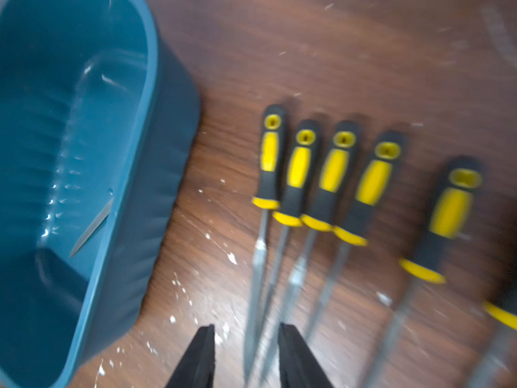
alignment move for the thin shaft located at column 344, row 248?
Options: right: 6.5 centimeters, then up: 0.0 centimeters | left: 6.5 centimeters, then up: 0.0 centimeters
right: 6.5 centimeters, then up: 0.0 centimeters
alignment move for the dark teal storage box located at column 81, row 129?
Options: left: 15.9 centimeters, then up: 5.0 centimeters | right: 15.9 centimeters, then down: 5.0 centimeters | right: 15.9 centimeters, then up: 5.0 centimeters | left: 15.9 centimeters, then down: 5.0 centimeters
left: 15.9 centimeters, then up: 5.0 centimeters
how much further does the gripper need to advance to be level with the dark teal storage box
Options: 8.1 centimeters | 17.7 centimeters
17.7 centimeters
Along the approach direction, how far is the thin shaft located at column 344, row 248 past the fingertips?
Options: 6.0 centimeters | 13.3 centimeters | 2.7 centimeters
6.0 centimeters
